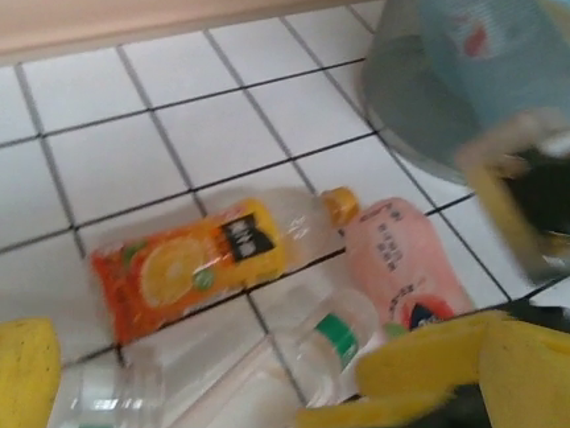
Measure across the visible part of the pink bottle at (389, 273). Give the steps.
Actual span ≈ 6.6 cm
Endpoints: (360, 288), (441, 247)
Span in the image = sqrt((441 - 360)^2 + (288 - 247)^2) = 91 px
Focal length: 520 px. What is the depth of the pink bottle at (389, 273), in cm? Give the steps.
Depth = focal length * actual span / span in the image = 520 * 6.6 / 91 = 37.7 cm
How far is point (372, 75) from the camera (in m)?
0.53
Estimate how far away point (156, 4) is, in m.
0.58
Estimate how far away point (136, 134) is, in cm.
47.3
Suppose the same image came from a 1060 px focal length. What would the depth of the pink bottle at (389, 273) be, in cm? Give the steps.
Depth = focal length * actual span / span in the image = 1060 * 6.6 / 91 = 76.9 cm
